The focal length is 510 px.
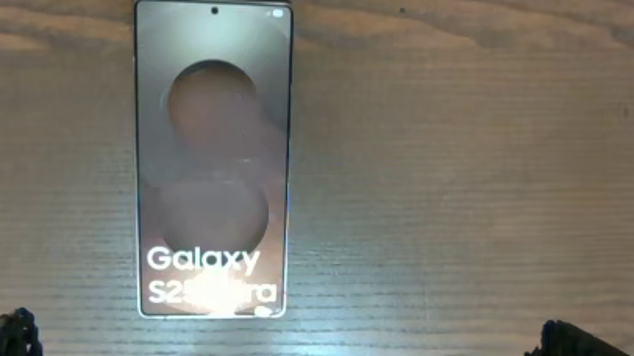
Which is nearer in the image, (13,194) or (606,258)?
(13,194)

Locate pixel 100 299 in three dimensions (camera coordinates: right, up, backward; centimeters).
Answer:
(-11.7, -6.5, -26.9)

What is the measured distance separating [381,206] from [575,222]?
0.12 m

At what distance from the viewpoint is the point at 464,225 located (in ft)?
0.97

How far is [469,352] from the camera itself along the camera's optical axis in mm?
314

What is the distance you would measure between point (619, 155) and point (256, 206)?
0.22 m

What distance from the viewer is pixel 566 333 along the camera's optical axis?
8.9 cm

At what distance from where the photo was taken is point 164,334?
0.915 ft

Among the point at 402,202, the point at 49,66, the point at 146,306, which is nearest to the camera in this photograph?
the point at 49,66

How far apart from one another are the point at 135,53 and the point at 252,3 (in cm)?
6.1

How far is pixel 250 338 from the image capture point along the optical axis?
288 mm

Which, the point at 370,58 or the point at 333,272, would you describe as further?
the point at 333,272

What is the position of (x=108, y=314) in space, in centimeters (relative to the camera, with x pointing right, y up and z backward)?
(-11.3, -7.4, -27.1)

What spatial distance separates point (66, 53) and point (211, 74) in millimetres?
71

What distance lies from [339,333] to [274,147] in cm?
11.7

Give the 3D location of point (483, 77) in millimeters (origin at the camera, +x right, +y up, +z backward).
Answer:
(91, 55, -281)

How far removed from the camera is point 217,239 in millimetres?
263

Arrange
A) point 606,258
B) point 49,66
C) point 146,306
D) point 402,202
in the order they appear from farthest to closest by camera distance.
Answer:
point 606,258, point 402,202, point 146,306, point 49,66

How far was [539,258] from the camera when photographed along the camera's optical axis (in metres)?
0.31

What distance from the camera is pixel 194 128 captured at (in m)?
0.25

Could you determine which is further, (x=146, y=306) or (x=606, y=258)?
(x=606, y=258)

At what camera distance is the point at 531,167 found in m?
0.30

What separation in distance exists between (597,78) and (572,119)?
0.03 metres
